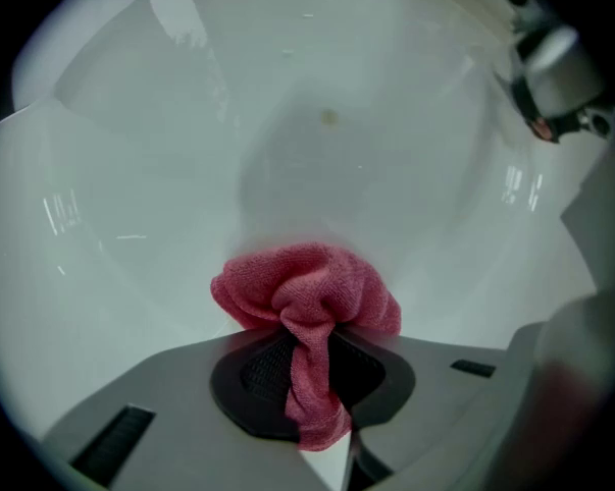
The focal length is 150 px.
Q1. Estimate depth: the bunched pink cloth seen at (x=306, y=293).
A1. The bunched pink cloth seen at (x=306, y=293) sits about 8.0 centimeters away.

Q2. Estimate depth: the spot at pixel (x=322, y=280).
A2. The spot at pixel (x=322, y=280) sits about 8.1 centimeters away.

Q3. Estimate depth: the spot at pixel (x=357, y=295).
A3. The spot at pixel (x=357, y=295) sits about 8.7 centimeters away.

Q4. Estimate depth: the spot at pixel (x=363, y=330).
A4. The spot at pixel (x=363, y=330) sits about 8.6 centimeters away.

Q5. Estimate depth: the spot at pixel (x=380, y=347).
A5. The spot at pixel (x=380, y=347) sits about 5.9 centimeters away.

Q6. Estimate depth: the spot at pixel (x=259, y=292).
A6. The spot at pixel (x=259, y=292) sits about 9.2 centimeters away.

